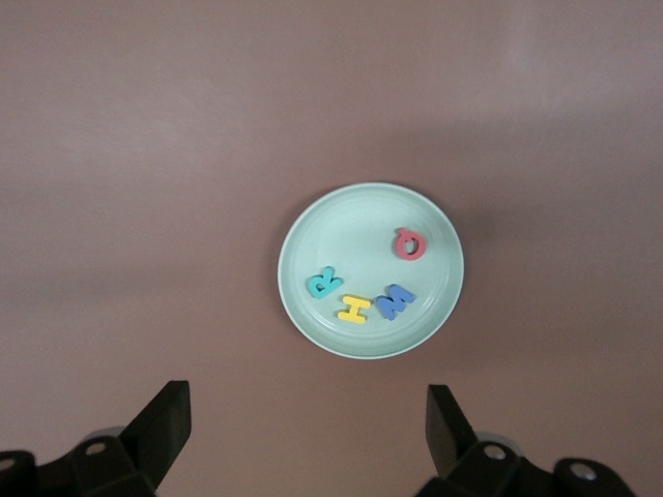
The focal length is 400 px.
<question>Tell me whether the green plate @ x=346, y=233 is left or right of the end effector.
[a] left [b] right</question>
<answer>[b]</answer>
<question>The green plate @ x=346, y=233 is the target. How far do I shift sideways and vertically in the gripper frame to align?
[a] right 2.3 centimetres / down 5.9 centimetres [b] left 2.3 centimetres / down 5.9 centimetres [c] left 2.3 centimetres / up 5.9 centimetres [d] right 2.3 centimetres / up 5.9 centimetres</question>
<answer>[d]</answer>
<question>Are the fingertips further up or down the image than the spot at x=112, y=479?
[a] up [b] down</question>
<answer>[a]</answer>
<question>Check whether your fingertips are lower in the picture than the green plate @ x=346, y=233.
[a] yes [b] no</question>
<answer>[a]</answer>
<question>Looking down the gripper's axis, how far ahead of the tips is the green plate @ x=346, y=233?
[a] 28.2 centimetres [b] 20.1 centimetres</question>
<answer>[a]</answer>
